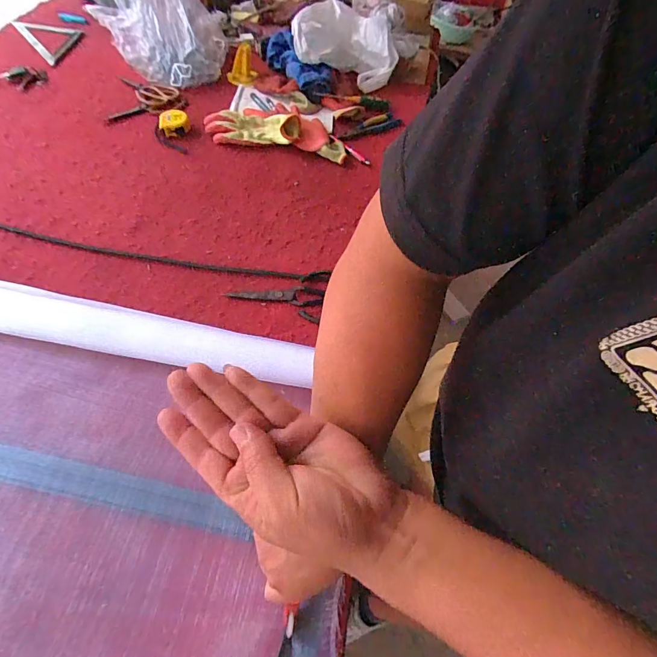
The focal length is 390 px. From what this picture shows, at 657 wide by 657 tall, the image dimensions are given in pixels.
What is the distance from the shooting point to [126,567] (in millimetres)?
462

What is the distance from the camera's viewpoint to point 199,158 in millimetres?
912

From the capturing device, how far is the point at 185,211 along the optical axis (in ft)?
2.633

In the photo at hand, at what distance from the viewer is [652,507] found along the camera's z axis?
272 millimetres

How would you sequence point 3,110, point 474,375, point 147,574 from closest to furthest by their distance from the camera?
point 474,375
point 147,574
point 3,110

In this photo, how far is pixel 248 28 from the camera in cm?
127.2

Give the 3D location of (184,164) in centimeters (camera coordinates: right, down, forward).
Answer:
(-33.2, -37.8, 90.0)

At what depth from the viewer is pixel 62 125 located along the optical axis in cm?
93.0

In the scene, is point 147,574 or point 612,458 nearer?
point 612,458

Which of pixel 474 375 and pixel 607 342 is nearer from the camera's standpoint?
pixel 607 342

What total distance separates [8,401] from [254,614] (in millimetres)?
447

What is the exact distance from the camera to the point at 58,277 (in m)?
0.688

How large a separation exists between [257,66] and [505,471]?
3.986ft

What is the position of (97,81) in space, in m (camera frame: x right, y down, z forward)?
(-0.585, -0.628, 0.992)

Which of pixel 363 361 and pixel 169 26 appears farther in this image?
pixel 169 26

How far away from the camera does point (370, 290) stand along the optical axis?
0.277 meters

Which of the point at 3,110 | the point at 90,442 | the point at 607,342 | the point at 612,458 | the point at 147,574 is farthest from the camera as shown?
the point at 3,110

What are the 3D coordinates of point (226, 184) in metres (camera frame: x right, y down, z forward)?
(-0.226, -0.320, 0.870)

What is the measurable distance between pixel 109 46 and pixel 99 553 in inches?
48.71

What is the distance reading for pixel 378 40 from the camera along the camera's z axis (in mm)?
1112

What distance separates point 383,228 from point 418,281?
0.145 feet

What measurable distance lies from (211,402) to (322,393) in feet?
0.289

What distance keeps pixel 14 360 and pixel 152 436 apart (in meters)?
0.256
